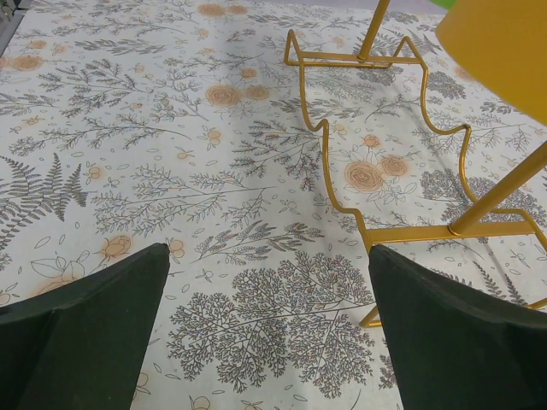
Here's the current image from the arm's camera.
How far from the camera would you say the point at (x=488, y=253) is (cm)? 30.0
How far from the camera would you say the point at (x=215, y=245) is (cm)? 27.1
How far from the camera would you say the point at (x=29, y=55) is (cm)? 38.0
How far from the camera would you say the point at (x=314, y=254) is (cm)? 27.7
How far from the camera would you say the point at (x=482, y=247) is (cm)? 30.3
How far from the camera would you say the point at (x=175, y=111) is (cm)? 35.6
